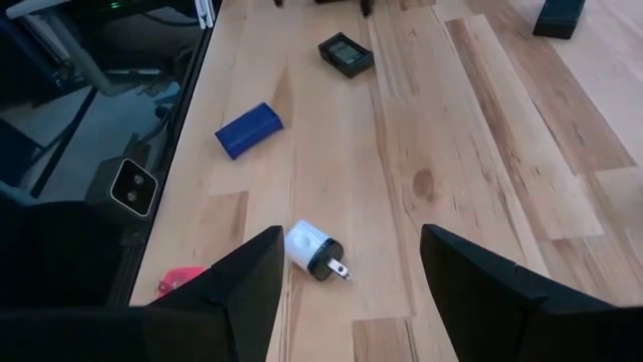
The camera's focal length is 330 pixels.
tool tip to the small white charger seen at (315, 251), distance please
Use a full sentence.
Measured at the fingertips, my distance to the small white charger seen at (315, 251) is 11.8 cm.

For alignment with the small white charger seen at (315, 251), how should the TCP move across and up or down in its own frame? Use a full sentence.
To line the gripper up with the small white charger seen at (315, 251) in its own frame, it should move 1.9 cm left and 6.8 cm down.

